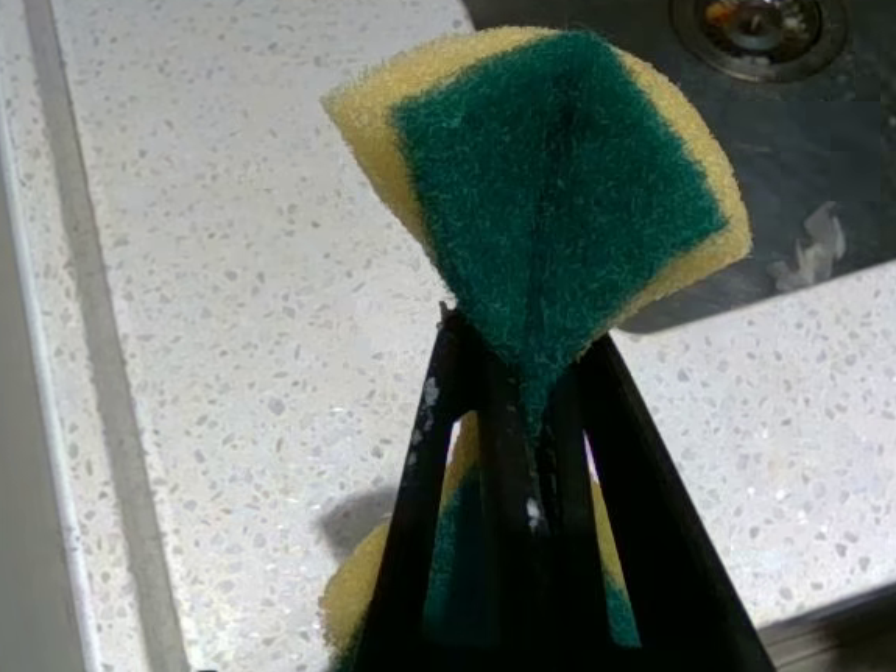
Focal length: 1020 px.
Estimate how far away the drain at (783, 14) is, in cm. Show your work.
True size ~ 11.2 cm
Opposite edges: (670, 14), (845, 14)
Size in pixels = 845 - 670 = 175 px
Depth = focal length * true size / size in pixels = 1020 * 11.2 / 175 = 65.3 cm
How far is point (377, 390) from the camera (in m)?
0.296
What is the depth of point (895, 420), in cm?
28.7
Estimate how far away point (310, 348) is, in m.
0.301
